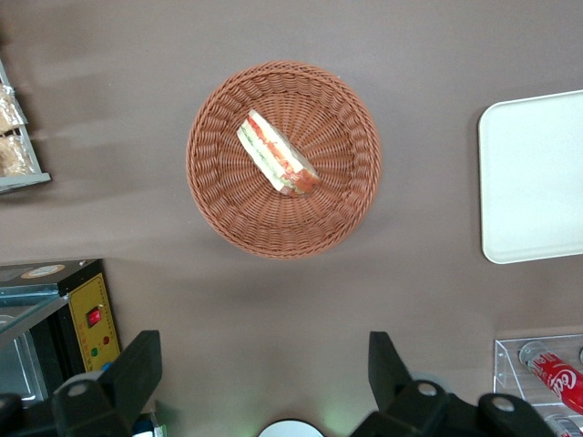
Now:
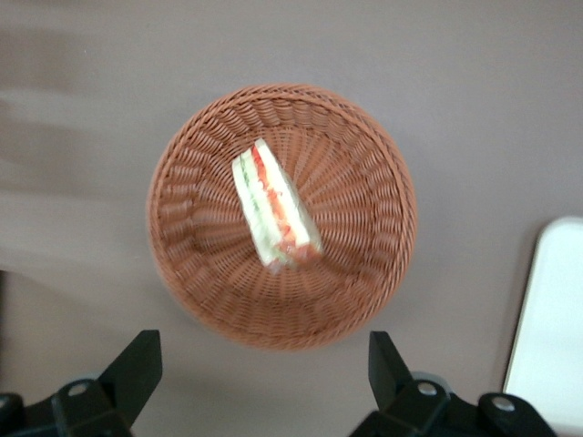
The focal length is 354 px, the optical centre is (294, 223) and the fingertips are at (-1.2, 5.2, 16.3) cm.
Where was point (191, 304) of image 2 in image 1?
[237, 241]
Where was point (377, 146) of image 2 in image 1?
[335, 90]
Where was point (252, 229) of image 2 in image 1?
[263, 172]
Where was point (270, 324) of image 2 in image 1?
[296, 242]
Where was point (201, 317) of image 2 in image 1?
[247, 248]
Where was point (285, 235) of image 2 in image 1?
[286, 168]
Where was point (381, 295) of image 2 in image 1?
[367, 197]
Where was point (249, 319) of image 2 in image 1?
[280, 242]
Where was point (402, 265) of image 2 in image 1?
[376, 171]
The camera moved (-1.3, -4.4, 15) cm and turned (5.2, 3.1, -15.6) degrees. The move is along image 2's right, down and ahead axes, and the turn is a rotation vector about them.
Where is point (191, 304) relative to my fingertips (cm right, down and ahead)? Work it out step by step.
Same point in image 1: (237, 241)
Lens distortion: small
With the camera's turn undone = (237, 241) rotated by (-5.2, -3.1, 15.6) degrees = (210, 254)
Disparity in y = 254 - 304 = -50 px
Pixels from centre = 254 - 223 = 31 px
Depth = (focal length · move down - pixels from centre · move ahead) / disparity = (354 · (-4.4) - 31 · 15) / (-50) = (-1557.6 - 465) / (-50) = -2022.6 / (-50) = 40.5 cm
Right of the camera = (x - centre x) · depth / focal length = (191 - 294) · 40.5 / 354 = -11.8 cm
Down from the camera = (y - centre y) · depth / focal length = (304 - 223) · 40.5 / 354 = 9.3 cm
From the fingertips = (right, down, depth) - fingertips = (-11.8, 9.3, 40.5) - (-1.2, 5.2, 16.3) = (-10.6, 4.1, 24.2) cm
Would closing now pinch that exact spot? no
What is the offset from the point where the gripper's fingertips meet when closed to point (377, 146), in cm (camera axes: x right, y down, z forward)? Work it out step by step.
Same point in image 1: (335, 90)
Lens distortion: small
With the camera's turn undone = (335, 90) rotated by (-5.2, -3.1, 15.6) degrees = (344, 139)
Disparity in x = 344 - 377 = -33 px
Pixels from centre = 344 - 294 = 50 px
Depth = (focal length · move right - pixels from centre · move ahead) / disparity = (354 · (-1.3) - 50 · 15) / (-33) = (-460.2 - 750) / (-33) = -1210.2 / (-33) = 36.7 cm
Right of the camera = (x - centre x) · depth / focal length = (377 - 294) · 36.7 / 354 = 8.6 cm
Down from the camera = (y - centre y) · depth / focal length = (146 - 223) · 36.7 / 354 = -8.0 cm
From the fingertips = (right, down, depth) - fingertips = (8.6, -8.0, 36.7) - (-1.2, 5.2, 16.3) = (9.8, -13.2, 20.4) cm
Would closing now pinch that exact spot? no
